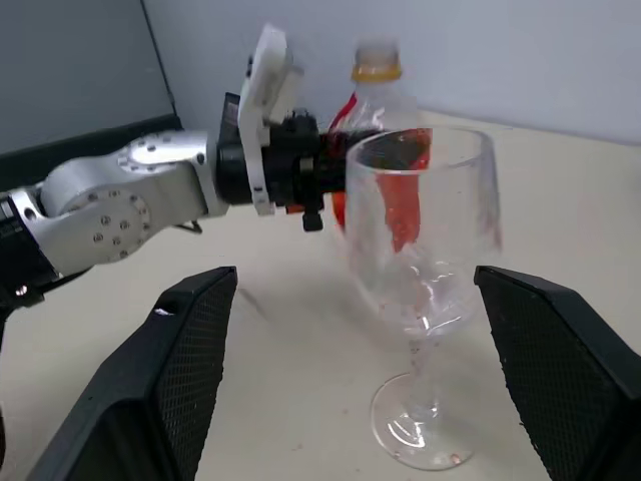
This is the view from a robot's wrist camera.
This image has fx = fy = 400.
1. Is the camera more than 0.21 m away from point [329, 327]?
Yes
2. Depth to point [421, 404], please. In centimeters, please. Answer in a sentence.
Relative to the camera, point [421, 404] sits at a depth of 25.9 cm.
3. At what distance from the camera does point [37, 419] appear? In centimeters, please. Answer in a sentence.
The camera is separated from point [37, 419] by 29.4 cm.
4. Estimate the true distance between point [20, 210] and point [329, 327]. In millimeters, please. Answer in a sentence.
From point [20, 210] to point [329, 327] it is 230 mm.
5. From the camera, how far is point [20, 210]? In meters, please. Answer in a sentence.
The distance from the camera to point [20, 210] is 0.229 m.
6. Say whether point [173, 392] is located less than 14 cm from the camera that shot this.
Yes
